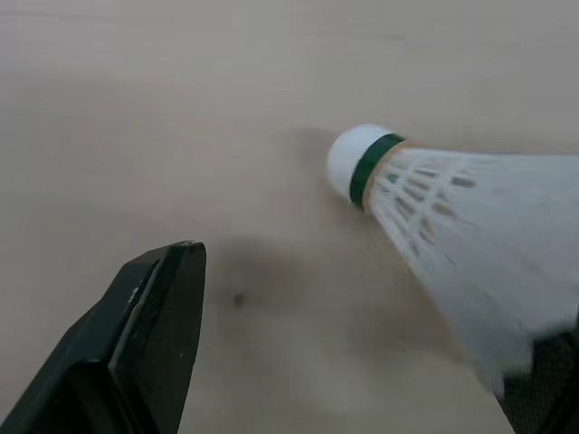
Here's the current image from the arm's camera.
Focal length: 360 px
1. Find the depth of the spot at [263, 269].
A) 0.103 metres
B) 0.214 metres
A
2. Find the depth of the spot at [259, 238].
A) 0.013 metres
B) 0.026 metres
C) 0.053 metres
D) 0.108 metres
D
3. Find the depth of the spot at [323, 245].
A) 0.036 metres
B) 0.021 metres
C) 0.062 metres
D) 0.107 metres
D
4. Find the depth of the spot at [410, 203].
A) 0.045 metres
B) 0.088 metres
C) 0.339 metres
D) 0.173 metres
B
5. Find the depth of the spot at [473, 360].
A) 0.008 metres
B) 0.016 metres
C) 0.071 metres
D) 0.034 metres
C
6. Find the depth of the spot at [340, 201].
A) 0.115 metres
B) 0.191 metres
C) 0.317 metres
A
